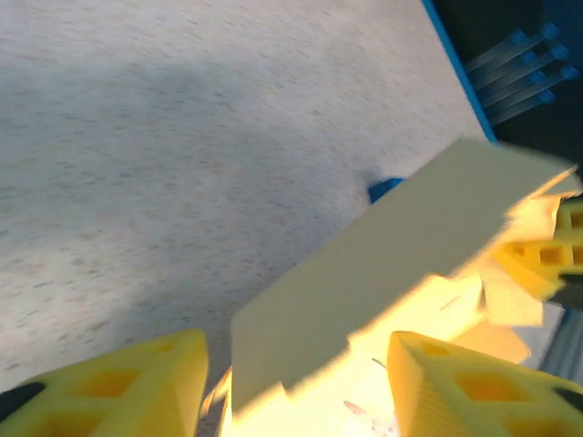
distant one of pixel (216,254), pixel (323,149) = pixel (323,149)
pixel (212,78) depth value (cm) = 30
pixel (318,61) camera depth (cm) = 39
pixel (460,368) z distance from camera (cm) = 7
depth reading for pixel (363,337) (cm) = 9
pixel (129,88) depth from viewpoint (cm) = 25
